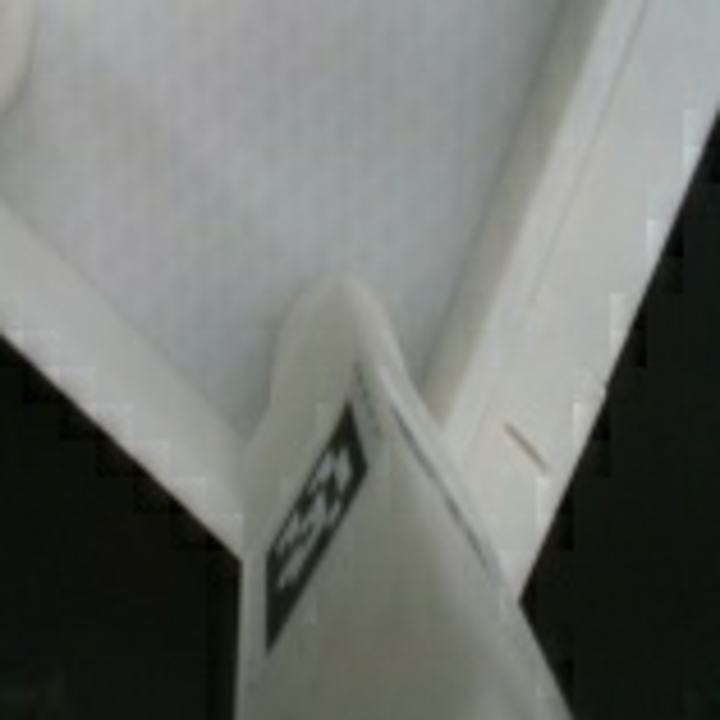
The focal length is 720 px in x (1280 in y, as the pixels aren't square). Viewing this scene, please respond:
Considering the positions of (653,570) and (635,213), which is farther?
(653,570)

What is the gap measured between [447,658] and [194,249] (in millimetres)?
128

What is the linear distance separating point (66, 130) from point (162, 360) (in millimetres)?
39

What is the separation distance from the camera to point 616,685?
0.208m

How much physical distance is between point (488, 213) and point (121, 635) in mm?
116

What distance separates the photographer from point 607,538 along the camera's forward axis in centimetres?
20.1

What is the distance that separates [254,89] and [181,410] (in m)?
0.047

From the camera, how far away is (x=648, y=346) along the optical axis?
194 mm

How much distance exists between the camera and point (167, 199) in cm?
17.7

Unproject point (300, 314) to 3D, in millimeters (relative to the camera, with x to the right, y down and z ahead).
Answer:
(-14, -6, 175)

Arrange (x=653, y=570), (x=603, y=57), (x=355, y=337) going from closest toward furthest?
1. (x=355, y=337)
2. (x=603, y=57)
3. (x=653, y=570)

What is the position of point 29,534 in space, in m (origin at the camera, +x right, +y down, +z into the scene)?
(-0.087, 0.026, 0.187)

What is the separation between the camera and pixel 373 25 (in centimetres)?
17.6

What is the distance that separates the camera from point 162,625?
194 mm

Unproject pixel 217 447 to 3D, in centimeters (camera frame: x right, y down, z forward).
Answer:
(-3.4, 1.2, 17.4)

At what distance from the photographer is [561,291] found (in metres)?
0.163

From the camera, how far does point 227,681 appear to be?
199mm

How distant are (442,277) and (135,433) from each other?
7.9cm

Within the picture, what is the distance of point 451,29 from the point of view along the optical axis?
0.177 m

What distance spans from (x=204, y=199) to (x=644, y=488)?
0.124 m

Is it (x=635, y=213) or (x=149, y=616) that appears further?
(x=149, y=616)

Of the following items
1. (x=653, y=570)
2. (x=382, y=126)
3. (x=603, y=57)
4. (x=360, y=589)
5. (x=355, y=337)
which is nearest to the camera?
(x=360, y=589)

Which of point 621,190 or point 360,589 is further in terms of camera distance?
point 621,190
